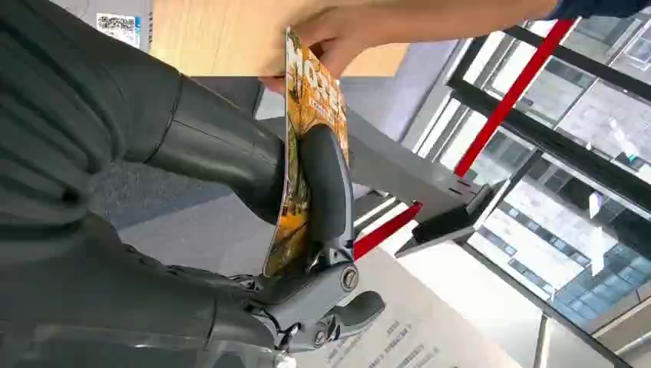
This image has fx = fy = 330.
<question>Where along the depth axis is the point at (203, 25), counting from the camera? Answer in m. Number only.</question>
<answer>0.27</answer>
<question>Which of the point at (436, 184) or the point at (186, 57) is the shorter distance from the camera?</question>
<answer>point at (186, 57)</answer>
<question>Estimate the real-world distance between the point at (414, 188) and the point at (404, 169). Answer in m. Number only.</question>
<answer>0.08</answer>
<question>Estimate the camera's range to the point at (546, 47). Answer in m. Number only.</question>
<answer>1.09</answer>
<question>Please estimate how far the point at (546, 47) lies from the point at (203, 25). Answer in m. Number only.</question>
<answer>1.21</answer>
